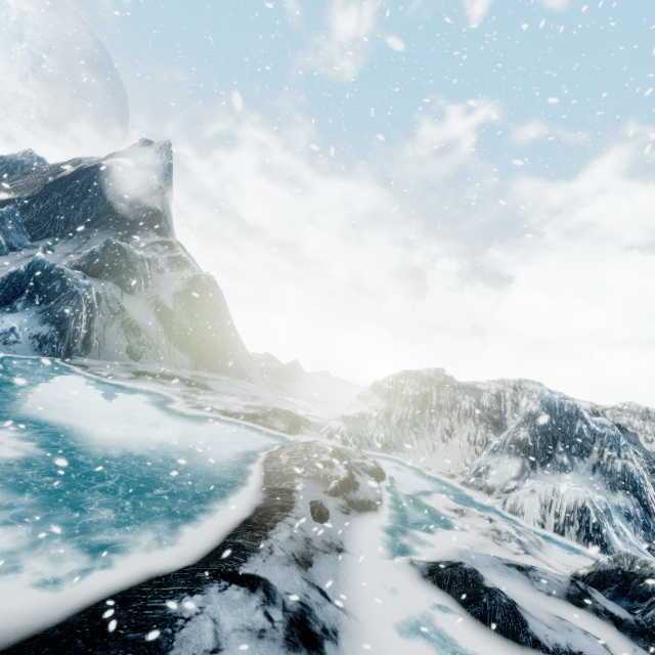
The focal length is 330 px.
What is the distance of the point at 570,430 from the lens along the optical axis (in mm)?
16344

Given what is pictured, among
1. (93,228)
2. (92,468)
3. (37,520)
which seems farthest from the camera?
(93,228)

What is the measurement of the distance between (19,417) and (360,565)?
33.2 feet

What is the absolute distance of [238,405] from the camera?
17281mm

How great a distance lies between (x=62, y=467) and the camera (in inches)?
279

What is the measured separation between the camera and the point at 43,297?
2166 cm

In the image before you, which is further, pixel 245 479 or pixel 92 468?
pixel 245 479

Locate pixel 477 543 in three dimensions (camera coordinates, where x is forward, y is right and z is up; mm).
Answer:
(7973, 3650, -5269)

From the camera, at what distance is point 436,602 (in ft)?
17.7

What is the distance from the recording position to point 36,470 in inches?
261

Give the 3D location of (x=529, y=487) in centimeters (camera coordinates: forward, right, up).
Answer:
(1183, 730, -578)

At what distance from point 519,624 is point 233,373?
3150cm

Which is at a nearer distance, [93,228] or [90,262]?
[90,262]

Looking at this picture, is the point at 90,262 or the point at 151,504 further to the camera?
the point at 90,262

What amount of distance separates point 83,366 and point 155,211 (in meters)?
33.6

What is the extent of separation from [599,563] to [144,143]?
72498 mm

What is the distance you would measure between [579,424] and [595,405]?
4.83 m

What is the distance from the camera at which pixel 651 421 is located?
17.5 meters

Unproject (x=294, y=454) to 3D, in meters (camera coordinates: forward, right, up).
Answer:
(10.05, -1.02, -3.91)

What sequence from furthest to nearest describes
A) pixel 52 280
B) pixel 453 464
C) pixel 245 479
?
pixel 52 280 > pixel 453 464 > pixel 245 479

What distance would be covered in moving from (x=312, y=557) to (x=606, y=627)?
538cm

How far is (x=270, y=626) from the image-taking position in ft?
11.6

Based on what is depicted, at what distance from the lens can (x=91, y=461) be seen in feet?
25.5
